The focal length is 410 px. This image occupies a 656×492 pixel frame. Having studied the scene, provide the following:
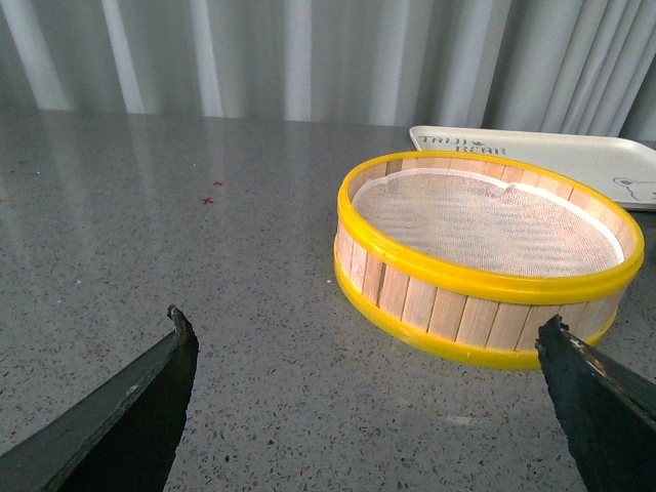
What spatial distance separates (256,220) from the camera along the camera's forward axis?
1.336ft

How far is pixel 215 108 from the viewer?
737mm

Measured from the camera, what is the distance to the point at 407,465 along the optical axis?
0.644ft

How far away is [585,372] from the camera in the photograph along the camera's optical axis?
0.272ft

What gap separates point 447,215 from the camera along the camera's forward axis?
0.369 meters

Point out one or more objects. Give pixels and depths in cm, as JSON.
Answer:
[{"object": "tabletop", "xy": [155, 237], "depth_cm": 37.2}]

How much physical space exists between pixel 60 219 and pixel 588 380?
1.458 feet

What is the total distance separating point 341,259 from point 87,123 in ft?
1.988

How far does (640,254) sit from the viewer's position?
0.839 ft

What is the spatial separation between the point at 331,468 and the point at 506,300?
0.421ft

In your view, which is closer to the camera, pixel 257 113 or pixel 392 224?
pixel 392 224

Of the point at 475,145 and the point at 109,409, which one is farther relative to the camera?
the point at 475,145

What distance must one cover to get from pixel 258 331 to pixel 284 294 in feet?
0.140

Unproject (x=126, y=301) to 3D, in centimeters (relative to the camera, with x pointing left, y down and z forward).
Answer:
(14.4, 3.6, 29.2)

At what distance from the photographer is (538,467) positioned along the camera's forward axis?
0.198 m

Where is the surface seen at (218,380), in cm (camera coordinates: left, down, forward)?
(6.3, 7.4, 23.6)

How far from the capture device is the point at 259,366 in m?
0.247

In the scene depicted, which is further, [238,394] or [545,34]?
[545,34]
